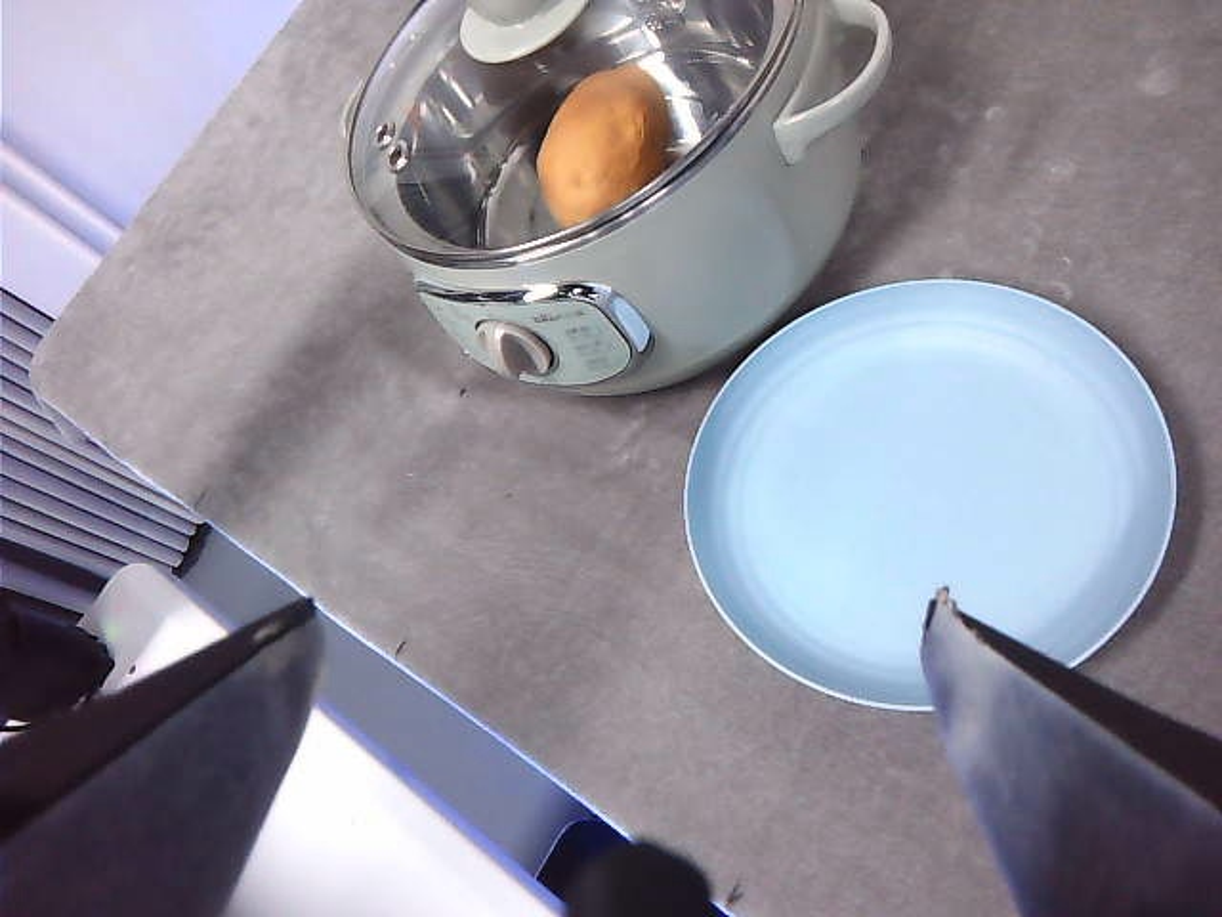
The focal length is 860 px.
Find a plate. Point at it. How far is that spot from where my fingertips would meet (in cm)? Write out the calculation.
Where the fingertips would meet: pixel (625, 621), depth ≈ 13.4 cm
Plate: pixel (930, 486), depth ≈ 38.4 cm
Ahead = object depth - fingertip depth = 38.4 - 13.4 = 25.0 cm
Right of the fingertips ≈ 13.6 cm
Down from the fingertips ≈ -1.2 cm
Straight-line distance = √(ahead² + right² + down²) = √(25.0² + 13.6² + (-1.2)²) = 28.5 cm
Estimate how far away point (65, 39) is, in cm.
115.0
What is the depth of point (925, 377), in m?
0.407
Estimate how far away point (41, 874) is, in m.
0.074
